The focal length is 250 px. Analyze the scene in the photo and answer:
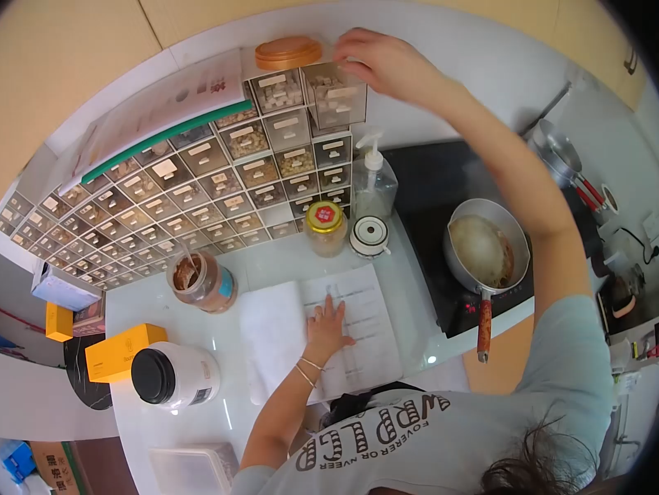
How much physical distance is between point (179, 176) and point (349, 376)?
56.9 centimetres

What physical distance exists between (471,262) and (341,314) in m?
0.333

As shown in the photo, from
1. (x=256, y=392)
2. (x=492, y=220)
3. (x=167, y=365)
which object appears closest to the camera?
(x=167, y=365)

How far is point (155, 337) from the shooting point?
520 mm

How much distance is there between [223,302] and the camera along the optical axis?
1.913 feet

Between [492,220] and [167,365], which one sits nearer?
[167,365]

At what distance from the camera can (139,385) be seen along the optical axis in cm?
35.1

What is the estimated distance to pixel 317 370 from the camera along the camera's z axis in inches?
17.30

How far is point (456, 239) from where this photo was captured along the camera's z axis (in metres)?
0.559

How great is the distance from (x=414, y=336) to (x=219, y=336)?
493 mm

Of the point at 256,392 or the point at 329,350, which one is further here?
the point at 256,392

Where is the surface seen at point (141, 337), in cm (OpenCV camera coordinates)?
(-48.2, 23.2, 49.2)

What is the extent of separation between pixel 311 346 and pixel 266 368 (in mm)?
162

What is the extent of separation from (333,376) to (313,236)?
0.334 m

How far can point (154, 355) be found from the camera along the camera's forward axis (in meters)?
0.380

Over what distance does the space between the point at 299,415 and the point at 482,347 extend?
0.350m

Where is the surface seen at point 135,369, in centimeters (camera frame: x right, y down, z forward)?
(-40.3, 25.7, 36.7)

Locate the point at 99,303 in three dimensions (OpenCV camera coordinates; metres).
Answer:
(-0.827, 0.199, 0.613)

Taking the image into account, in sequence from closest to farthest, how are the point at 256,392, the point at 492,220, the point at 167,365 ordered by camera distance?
1. the point at 167,365
2. the point at 256,392
3. the point at 492,220

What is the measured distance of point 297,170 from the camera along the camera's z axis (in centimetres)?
49.5

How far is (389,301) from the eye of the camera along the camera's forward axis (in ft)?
1.998

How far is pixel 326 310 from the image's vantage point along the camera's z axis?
582 mm
